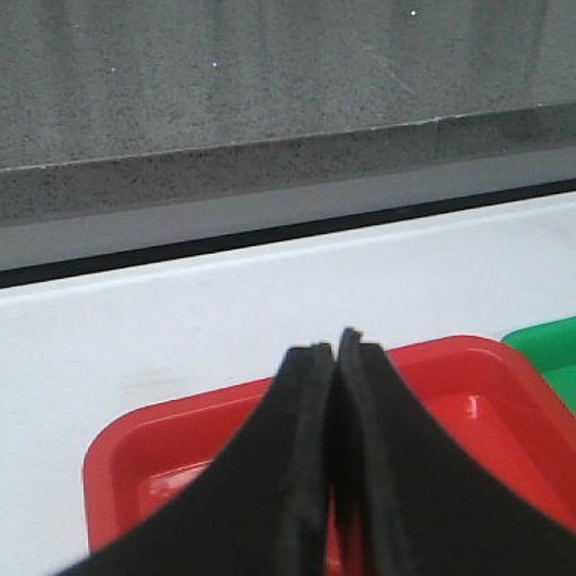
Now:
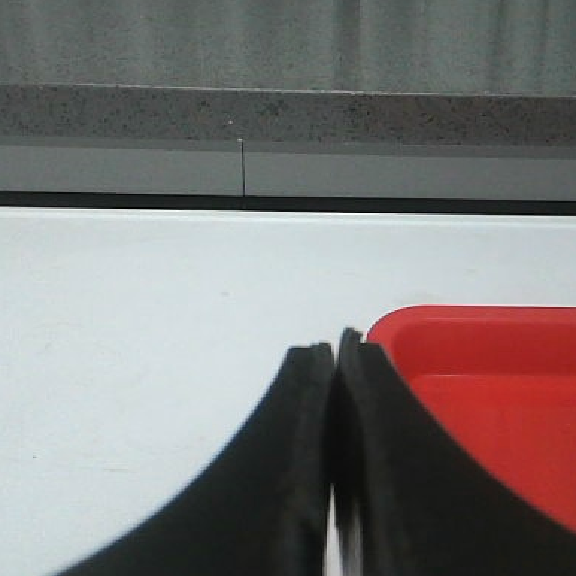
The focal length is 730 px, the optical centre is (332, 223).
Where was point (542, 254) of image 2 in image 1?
[263, 293]
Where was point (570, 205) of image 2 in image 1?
[287, 228]
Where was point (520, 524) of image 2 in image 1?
on the gripper
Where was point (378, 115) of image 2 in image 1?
[77, 184]
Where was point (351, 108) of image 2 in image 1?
[45, 181]
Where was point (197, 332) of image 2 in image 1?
out of view
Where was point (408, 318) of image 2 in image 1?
[127, 427]
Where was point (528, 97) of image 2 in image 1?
[228, 147]
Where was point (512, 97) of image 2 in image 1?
[212, 149]
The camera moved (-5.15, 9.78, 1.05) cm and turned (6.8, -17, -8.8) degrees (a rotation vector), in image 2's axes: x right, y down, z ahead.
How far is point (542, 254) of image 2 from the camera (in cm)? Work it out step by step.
Same point in image 1: (263, 293)
Lens distortion: small
Without the rotation = (263, 293) rotated by (-6.8, 17, 8.8) degrees = (465, 389)
Shift in y = 389 - 254 = 135 px
Pixels from centre = 389 - 223 = 166 px
Depth = (focal length * move down - pixels from centre * move ahead) / shift = (730 * 9.78 - 166 * 1.05) / 135 = (7139.4 - 174.3) / 135 = 6965.1 / 135 = 51.6 cm
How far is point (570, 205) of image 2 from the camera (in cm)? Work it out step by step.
Same point in image 1: (287, 228)
Lens distortion: small
Without the rotation = (287, 228) rotated by (-6.8, 17, 8.8) degrees = (500, 327)
Shift in y = 327 - 205 = 122 px
Pixels from centre = 327 - 223 = 104 px
Depth = (focal length * move down - pixels from centre * move ahead) / shift = (730 * 9.78 - 104 * 1.05) / 122 = (7139.4 - 109.2) / 122 = 7030.2 / 122 = 57.6 cm
